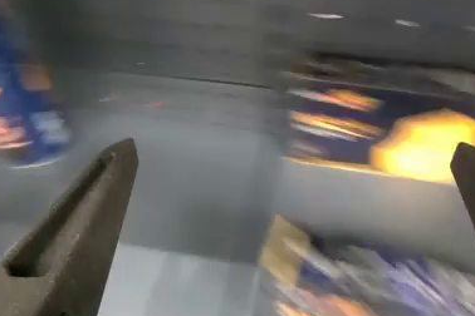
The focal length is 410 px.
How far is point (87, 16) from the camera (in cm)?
38.5
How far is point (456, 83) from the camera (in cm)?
37.6
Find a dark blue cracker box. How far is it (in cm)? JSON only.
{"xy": [383, 115], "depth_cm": 38.1}
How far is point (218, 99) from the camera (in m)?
0.43
